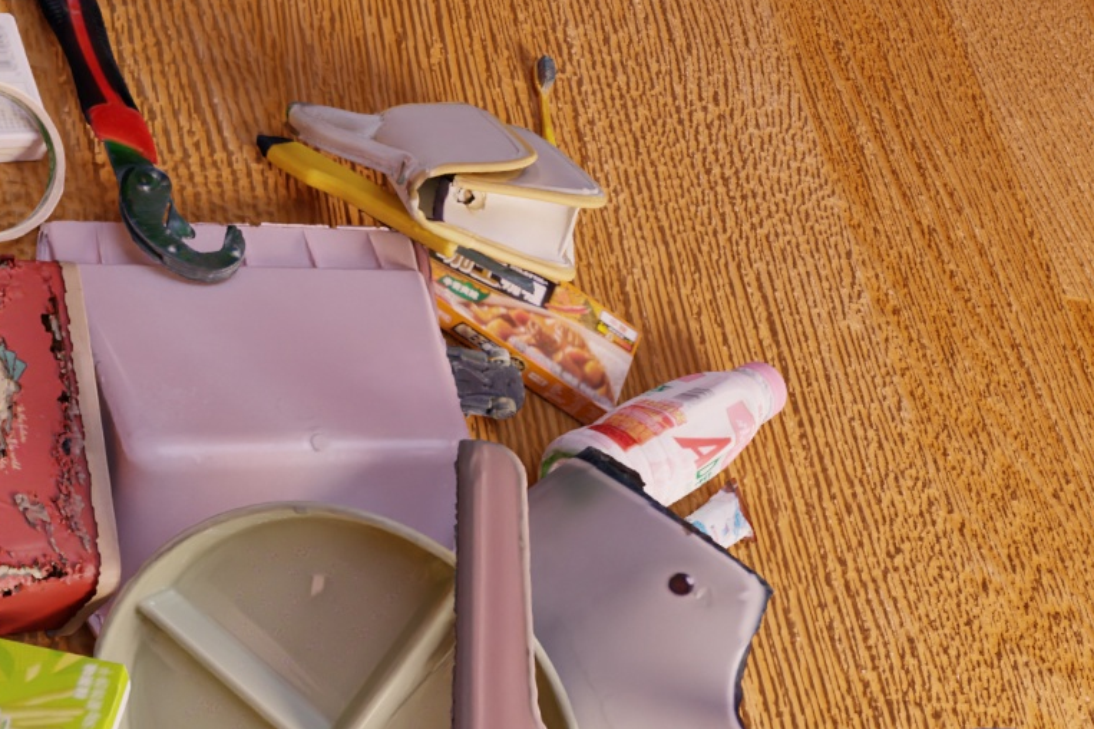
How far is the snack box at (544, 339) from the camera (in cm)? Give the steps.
Edges: (431, 257), (624, 387)
True size: about 14.8 cm
Size in pixels = sqrt((624 - 431)^2 + (387 - 257)^2) = 233 px
Focal length: about 1320 px
Distance = focal length * true size / size in pixels = 1320 * 14.8 / 233 = 83.8 cm
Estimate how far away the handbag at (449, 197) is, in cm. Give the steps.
Edges: (289, 106), (573, 234)
True size: about 18.6 cm
Size in pixels = sqrt((573 - 289)^2 + (234 - 106)^2) = 312 px
Distance = focal length * true size / size in pixels = 1320 * 18.6 / 312 = 78.7 cm
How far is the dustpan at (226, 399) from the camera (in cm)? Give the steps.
Edges: (42, 231), (452, 541)
True size: about 27.1 cm
Size in pixels = sqrt((452 - 42)^2 + (541 - 231)^2) = 514 px
Distance = focal length * true size / size in pixels = 1320 * 27.1 / 514 = 69.6 cm
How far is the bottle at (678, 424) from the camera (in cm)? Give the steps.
Edges: (542, 478), (761, 363)
True size: about 15.6 cm
Size in pixels = sqrt((761 - 542)^2 + (478 - 363)^2) = 247 px
Distance = focal length * true size / size in pixels = 1320 * 15.6 / 247 = 83.4 cm
